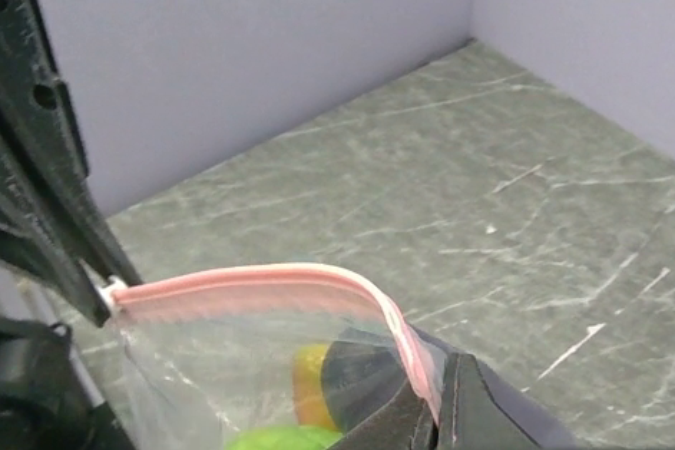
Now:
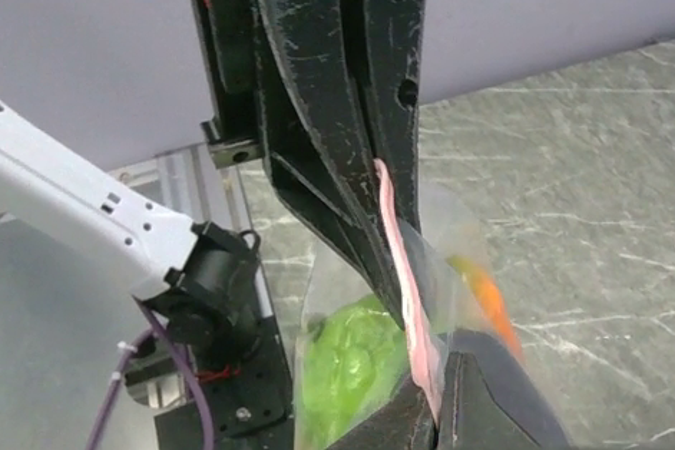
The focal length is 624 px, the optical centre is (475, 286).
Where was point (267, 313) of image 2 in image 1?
[97, 401]
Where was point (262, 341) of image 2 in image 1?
[98, 431]
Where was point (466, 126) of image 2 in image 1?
[267, 173]
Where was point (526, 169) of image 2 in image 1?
[335, 198]
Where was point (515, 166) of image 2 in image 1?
[323, 198]
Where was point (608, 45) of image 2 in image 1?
[385, 73]
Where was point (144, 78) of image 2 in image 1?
out of view
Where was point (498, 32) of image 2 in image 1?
[275, 80]
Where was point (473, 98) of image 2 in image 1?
[268, 146]
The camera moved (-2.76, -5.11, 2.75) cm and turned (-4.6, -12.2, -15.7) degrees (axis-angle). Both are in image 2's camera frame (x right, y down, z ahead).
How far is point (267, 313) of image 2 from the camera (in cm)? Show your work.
Match in image 1: (97, 401)
Lens distortion: small
With the camera's turn undone = (97, 401) rotated by (4.6, 12.2, 15.7) degrees = (252, 263)
Disparity in y = 263 - 313 = -50 px
Pixels from centre = 263 - 286 = -23 px
Depth = (focal length * move down - pixels from centre * move ahead) / disparity = (624 * (-5.11) - (-23) * 2.75) / (-50) = (-3188.64 - (-63.25)) / (-50) = -3125.39 / (-50) = 62.5 cm
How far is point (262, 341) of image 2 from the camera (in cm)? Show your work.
Match in image 1: (98, 431)
Lens distortion: small
With the camera's turn undone = (98, 431) rotated by (4.6, 12.2, 15.7) degrees = (247, 289)
Disparity in y = 289 - 341 = -52 px
Pixels from centre = 289 - 286 = 3 px
Depth = (focal length * move down - pixels from centre * move ahead) / disparity = (624 * (-5.11) - 3 * 2.75) / (-52) = (-3188.64 - 8.25) / (-52) = -3196.89 / (-52) = 61.5 cm
